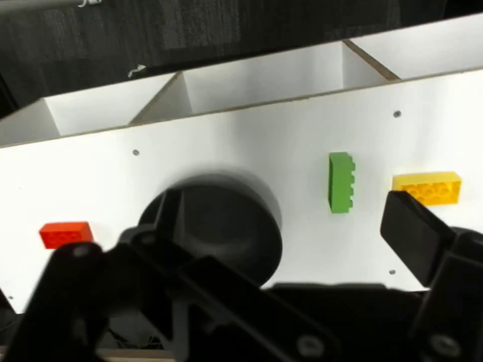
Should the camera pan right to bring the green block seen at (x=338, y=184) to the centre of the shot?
yes

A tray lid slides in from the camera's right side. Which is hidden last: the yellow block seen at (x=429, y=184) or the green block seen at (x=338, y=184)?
the green block

